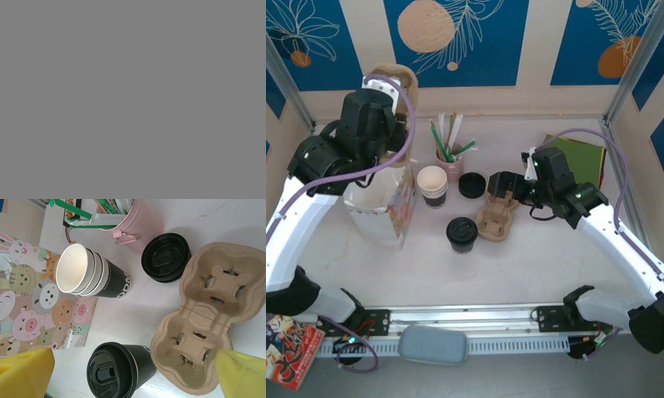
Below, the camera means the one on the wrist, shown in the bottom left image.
From the fingertips, how would one move along the gripper's axes to arrive at the takeout coffee at pixel x=121, y=369? Measure in cm.
1.7 centimetres to the left / 10.9 centimetres down / 8.2 centimetres forward
